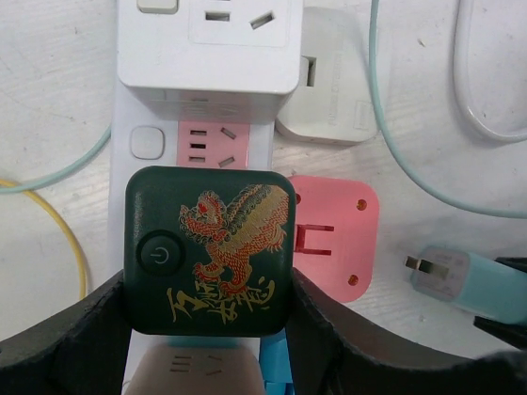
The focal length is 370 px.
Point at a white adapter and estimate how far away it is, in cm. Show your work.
Pixel: (329, 109)
Endpoints: (326, 141), (337, 10)
Apparent size = √((337 - 326)² + (141 - 10)²) = 131 px
Physical size ≈ 7.2 cm
Depth = focal length × physical size / apparent size = 370 × 7.2 / 131 = 20.3 cm
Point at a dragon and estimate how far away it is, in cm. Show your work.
Pixel: (235, 231)
Endpoints: (233, 200), (245, 290)
Apparent size = √((245 - 233)² + (290 - 200)²) = 91 px
Physical size ≈ 2.9 cm
Depth = focal length × physical size / apparent size = 370 × 2.9 / 91 = 11.8 cm
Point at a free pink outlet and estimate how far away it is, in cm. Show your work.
Pixel: (208, 145)
Endpoints: (178, 143), (248, 146)
Apparent size = √((248 - 178)² + (146 - 143)²) = 70 px
Physical size ≈ 3.2 cm
Depth = focal length × physical size / apparent size = 370 × 3.2 / 70 = 16.9 cm
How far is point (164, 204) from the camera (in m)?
0.11
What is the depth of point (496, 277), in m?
0.17
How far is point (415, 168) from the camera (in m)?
0.20
